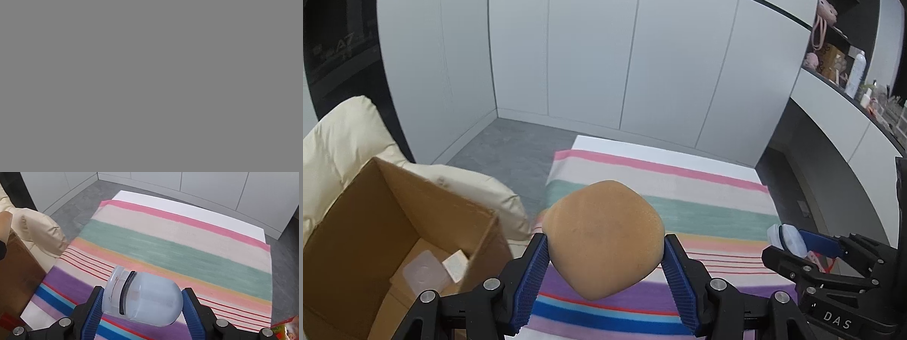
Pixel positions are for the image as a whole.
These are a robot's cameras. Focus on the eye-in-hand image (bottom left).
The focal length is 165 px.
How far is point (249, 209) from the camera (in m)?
1.012
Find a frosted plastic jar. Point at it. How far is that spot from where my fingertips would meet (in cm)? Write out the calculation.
Where the fingertips would meet: pixel (142, 293), depth ≈ 12.9 cm
Frosted plastic jar: pixel (143, 298), depth ≈ 10.5 cm
Forward = object depth - fingertip depth = 10.5 - 12.9 = -2.4 cm
Right of the fingertips ≈ 0.0 cm
Down from the fingertips ≈ -0.3 cm
Straight-line distance = √(forward² + right² + down²) = √((-2.4)² + 0.0² + (-0.3)²) = 2.4 cm
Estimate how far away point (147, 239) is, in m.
0.431
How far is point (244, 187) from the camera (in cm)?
92.1
